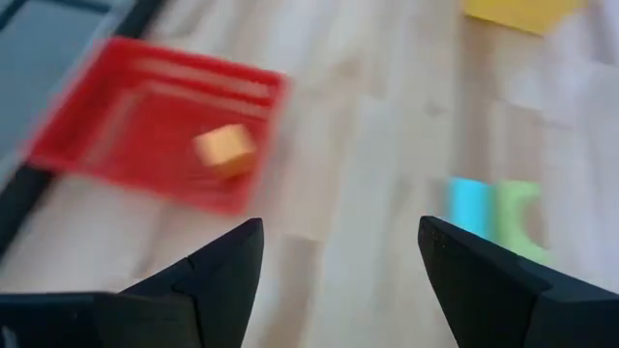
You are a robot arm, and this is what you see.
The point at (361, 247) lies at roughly 24.4 cm from the camera.
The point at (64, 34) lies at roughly 142.2 cm from the camera.
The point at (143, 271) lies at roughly 23.1 cm from the camera.
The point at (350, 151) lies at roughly 27.8 cm from the camera.
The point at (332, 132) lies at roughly 28.4 cm from the camera.
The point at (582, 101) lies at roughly 31.0 cm from the camera.
